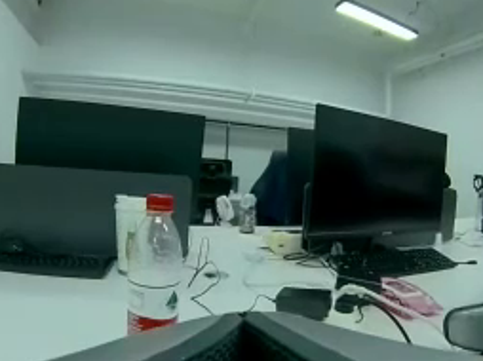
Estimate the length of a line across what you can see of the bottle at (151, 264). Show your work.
Real span ≈ 5.9 cm
Opposite edges: (130, 264), (181, 264)
Span in pixels = 181 - 130 = 51 px
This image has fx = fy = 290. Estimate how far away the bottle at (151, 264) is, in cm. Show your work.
Depth = focal length · real span / span in pixels = 290 · 5.9 / 51 = 33.5 cm
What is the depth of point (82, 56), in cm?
311.2
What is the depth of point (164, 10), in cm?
339.0
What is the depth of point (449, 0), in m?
2.872
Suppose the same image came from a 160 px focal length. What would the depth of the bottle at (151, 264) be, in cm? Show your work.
Depth = focal length · real span / span in pixels = 160 · 5.9 / 51 = 18.5 cm
